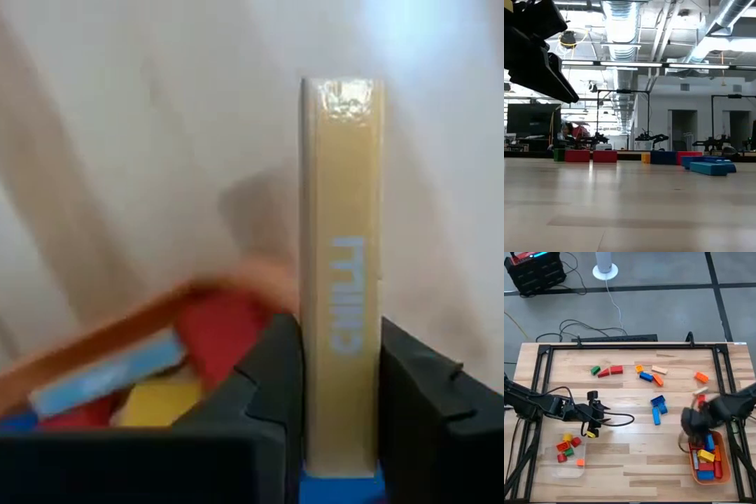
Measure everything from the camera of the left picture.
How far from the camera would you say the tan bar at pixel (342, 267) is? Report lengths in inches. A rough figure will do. Roughly 3in.
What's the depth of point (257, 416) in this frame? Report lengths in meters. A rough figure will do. The depth is 0.06m.
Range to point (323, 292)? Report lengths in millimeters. Point (323, 292) sits about 80mm away.
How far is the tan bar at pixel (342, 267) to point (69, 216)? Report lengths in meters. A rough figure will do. roughly 0.17m
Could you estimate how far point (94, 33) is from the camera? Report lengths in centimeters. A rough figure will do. It's 20cm away.
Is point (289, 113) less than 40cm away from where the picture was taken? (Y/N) Y
